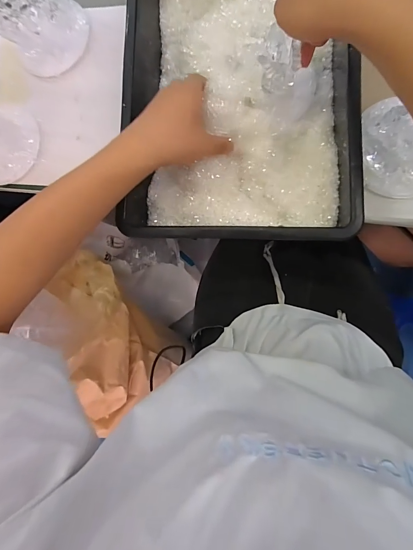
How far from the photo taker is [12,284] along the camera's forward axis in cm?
28.2

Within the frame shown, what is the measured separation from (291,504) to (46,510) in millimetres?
151

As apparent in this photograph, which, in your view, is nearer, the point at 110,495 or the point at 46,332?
the point at 110,495

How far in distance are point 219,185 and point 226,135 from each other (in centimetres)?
6.3

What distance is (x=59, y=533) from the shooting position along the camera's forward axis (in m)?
0.200

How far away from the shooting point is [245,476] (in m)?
0.230

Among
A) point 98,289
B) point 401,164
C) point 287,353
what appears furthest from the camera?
point 98,289

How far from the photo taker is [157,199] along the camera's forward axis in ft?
1.292

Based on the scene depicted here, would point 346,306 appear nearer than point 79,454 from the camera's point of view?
No

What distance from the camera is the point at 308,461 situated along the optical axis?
238 millimetres

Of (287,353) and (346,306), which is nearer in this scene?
(287,353)

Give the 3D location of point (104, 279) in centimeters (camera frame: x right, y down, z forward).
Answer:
(-26.7, 0.3, 82.6)

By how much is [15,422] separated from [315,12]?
1.277 ft

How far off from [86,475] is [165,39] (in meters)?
0.518

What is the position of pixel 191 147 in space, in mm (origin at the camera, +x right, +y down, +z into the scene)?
(-16, -146, 329)

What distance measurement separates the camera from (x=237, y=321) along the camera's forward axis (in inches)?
19.94

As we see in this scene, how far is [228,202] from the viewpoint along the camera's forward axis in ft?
1.261

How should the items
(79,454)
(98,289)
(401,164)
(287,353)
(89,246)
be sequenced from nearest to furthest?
(79,454)
(401,164)
(287,353)
(98,289)
(89,246)

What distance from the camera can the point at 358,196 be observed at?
0.301 metres

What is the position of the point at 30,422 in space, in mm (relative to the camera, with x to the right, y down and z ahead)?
(-132, 109, 252)

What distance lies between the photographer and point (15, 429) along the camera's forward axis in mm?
244

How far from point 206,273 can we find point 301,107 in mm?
383

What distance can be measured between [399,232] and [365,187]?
1.570 feet
